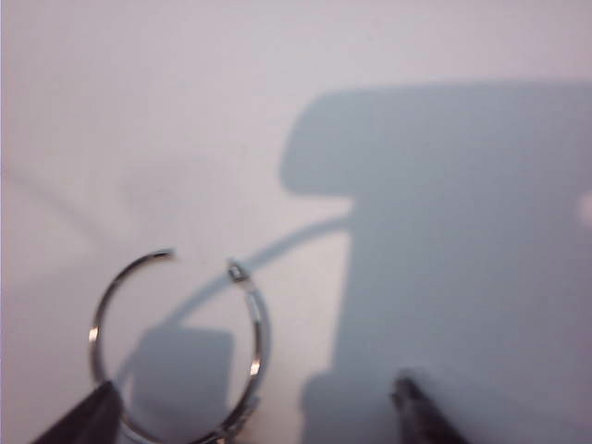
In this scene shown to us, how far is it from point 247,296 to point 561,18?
0.106 m

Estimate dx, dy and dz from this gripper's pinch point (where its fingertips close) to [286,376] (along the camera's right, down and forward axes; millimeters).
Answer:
(5, 6, 21)

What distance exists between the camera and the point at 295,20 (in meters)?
0.118

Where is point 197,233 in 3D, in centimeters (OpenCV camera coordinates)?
(-3.1, 0.4, 12.4)

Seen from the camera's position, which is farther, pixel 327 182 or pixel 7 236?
pixel 7 236

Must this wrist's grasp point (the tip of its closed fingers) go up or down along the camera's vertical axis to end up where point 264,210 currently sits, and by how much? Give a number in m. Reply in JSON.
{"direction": "up", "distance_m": 0.040}

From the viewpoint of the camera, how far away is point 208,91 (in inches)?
4.89

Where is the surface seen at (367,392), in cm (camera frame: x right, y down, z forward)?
(1.7, 4.5, 11.0)

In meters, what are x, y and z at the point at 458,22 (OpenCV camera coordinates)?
(0.040, -0.050, 0.107)

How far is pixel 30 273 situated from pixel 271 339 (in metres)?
0.085

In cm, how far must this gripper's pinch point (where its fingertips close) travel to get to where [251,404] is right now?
2.7

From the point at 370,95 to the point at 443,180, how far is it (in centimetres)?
3.0

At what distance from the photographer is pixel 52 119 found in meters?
0.138

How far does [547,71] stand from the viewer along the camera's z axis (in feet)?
0.332

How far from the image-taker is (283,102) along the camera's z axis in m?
0.118

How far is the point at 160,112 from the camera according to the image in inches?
5.04

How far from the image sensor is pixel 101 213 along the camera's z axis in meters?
0.133

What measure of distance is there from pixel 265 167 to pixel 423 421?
0.242ft

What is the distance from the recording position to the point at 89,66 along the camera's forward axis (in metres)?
0.135

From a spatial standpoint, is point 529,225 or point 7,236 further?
point 7,236

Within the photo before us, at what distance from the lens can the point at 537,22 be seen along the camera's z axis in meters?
0.102

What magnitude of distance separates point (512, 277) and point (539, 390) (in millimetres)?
27

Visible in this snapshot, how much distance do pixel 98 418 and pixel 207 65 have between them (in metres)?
0.095

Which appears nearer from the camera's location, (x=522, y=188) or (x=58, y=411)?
(x=522, y=188)

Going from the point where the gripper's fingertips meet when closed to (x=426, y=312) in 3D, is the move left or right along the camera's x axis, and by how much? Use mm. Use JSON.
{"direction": "right", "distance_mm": 41}
